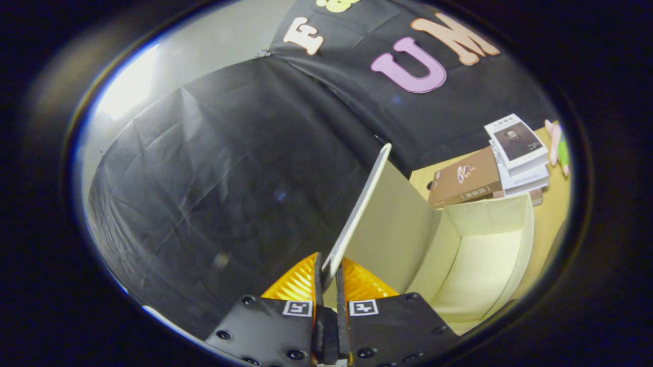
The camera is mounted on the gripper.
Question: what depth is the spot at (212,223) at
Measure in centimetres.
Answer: approximately 48.0 cm

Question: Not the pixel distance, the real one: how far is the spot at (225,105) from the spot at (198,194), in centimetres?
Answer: approximately 51.1 cm

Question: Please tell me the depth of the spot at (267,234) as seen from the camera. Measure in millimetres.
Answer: approximately 549 mm

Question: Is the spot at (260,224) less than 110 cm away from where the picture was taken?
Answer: yes

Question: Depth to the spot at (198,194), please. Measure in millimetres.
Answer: approximately 483 mm

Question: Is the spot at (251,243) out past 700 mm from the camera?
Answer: no

